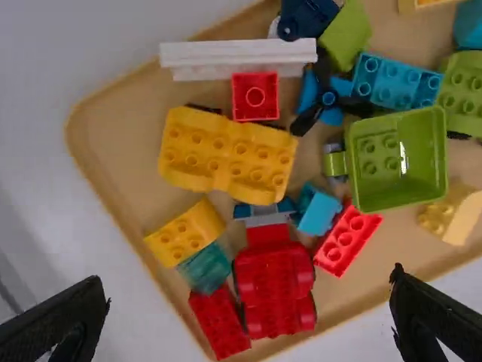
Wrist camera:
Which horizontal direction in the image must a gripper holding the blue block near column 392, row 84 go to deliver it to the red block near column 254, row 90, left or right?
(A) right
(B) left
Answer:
B
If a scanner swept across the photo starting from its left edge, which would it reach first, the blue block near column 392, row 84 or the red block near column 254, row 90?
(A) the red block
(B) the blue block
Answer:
A
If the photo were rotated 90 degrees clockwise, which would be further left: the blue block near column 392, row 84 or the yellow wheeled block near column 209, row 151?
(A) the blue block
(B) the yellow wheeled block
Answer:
B
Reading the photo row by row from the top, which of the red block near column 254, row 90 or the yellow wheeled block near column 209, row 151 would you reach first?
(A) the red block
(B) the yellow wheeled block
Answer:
A
